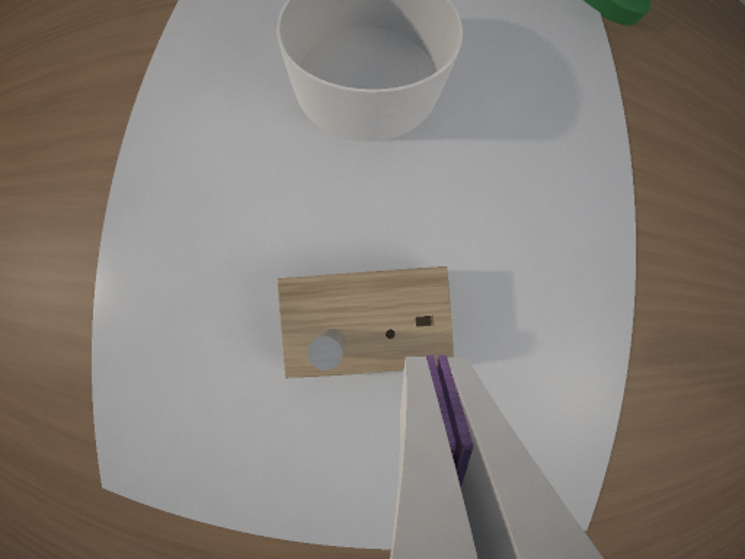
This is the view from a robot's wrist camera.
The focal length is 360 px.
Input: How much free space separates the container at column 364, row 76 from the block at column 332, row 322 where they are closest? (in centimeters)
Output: 6.7 centimeters.
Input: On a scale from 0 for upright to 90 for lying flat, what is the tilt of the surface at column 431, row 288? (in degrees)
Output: 90 deg.
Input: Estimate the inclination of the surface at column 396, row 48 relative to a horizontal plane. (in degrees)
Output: 0 deg.
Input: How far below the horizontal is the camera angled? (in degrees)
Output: 86 deg.
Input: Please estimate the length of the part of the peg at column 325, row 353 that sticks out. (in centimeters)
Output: 3.1 centimeters.
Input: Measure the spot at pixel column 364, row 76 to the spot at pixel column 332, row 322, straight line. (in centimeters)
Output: 13.1 centimeters.
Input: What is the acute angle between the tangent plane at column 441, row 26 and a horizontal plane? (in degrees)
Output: 89 deg.
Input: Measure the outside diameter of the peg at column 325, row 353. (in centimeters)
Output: 1.1 centimeters.
